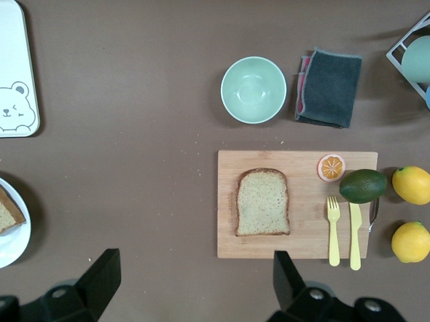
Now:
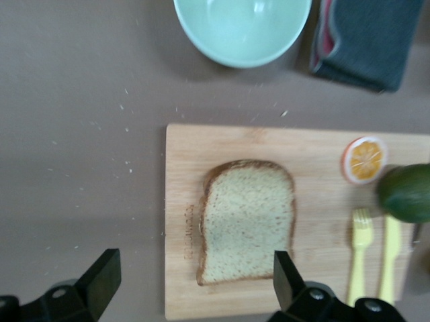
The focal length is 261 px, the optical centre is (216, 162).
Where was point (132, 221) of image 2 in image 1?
[200, 201]
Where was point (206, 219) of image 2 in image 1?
[239, 199]
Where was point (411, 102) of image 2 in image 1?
[362, 132]
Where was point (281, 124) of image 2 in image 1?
[280, 148]
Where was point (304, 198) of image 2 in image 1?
[295, 190]
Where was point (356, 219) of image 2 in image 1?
[329, 203]
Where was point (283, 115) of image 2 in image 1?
[281, 143]
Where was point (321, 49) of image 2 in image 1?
[297, 109]
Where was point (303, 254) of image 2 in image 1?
[297, 223]
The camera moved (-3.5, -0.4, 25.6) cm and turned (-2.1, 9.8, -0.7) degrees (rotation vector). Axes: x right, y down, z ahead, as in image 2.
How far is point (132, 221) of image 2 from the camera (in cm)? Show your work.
Same point in image 1: (200, 201)
Lens distortion: small
Corrected for the turn = (200, 201) rotated by (2.1, -9.8, 0.7) degrees = (154, 192)
Disparity in y = 192 - 221 = -29 px
Pixels from centre = 192 - 162 = 30 px
Depth = (focal length * move down - pixels from centre * move ahead) / disparity = (261 * (-0.4) - 30 * 25.6) / (-29) = (-104.4 - 768) / (-29) = -872.4 / (-29) = 30.1 cm
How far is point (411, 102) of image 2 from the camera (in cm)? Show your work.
Same point in image 1: (362, 132)
Lens distortion: small
Corrected for the turn = (362, 132) rotated by (2.1, -9.8, 0.7) degrees = (309, 126)
Disparity in x = 309 - 411 = -102 px
Pixels from centre = 309 - 216 = 93 px
Depth = (focal length * move right - pixels from centre * move ahead) / disparity = (261 * (-3.5) - 93 * 25.6) / (-102) = (-913.5 - 2380.8) / (-102) = -3294.3 / (-102) = 32.3 cm
